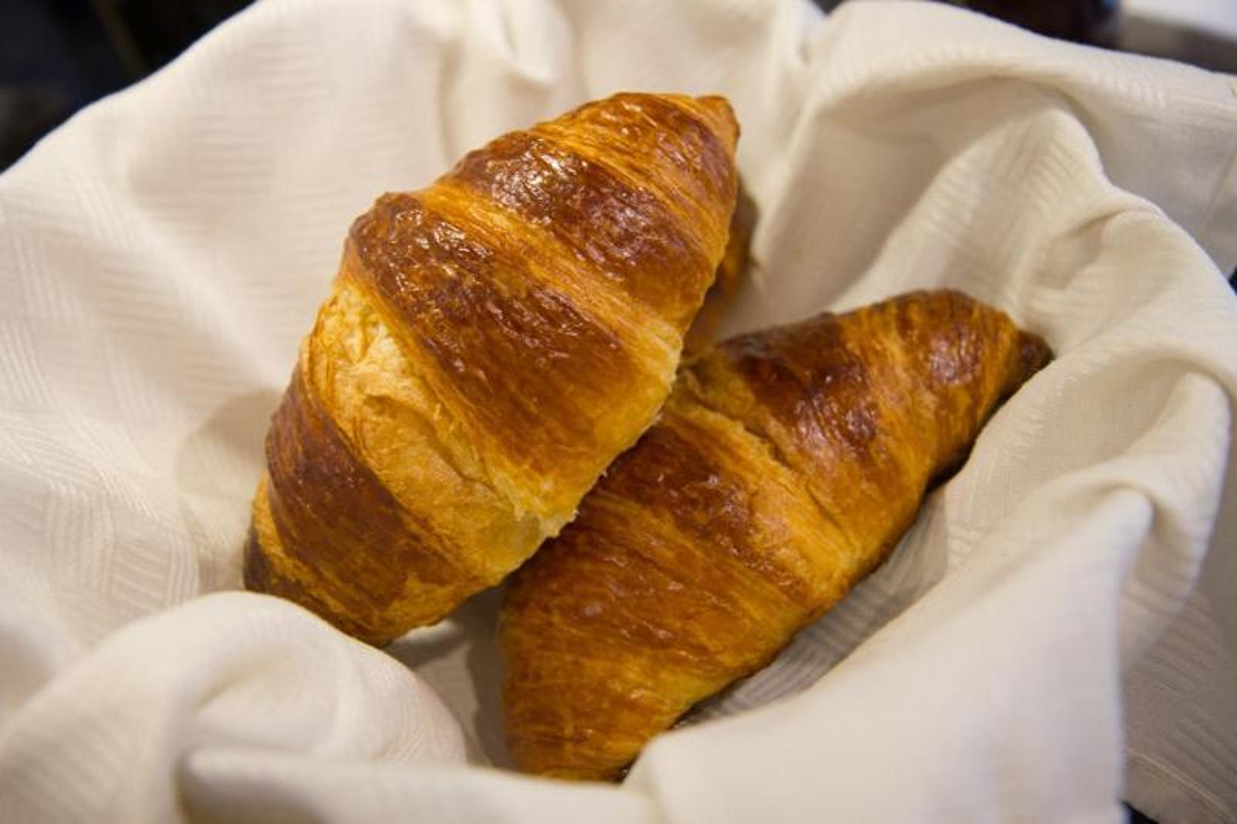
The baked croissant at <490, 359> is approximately 66 mm in width.
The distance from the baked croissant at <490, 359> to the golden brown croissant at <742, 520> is 60 mm.
